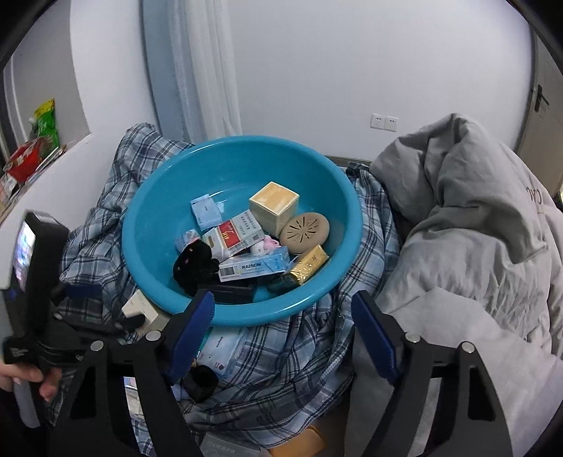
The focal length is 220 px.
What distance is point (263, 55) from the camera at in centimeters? 88.2
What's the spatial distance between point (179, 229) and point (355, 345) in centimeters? 32.0
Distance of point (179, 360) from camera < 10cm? yes
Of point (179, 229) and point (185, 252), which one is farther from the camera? point (179, 229)
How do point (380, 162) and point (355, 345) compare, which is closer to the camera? point (355, 345)
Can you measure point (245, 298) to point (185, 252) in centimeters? 10.2
